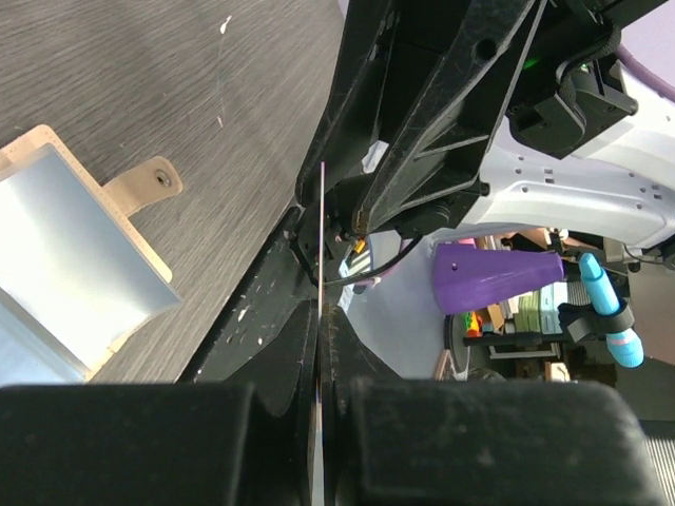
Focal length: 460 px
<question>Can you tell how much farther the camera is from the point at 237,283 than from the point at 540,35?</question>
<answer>5.5 cm</answer>
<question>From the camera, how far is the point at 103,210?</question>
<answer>20.9 cm</answer>
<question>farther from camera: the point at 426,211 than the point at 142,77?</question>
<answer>yes</answer>
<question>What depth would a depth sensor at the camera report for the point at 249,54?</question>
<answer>39.5 cm</answer>
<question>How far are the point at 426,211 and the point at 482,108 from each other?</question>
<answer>20.1 cm</answer>
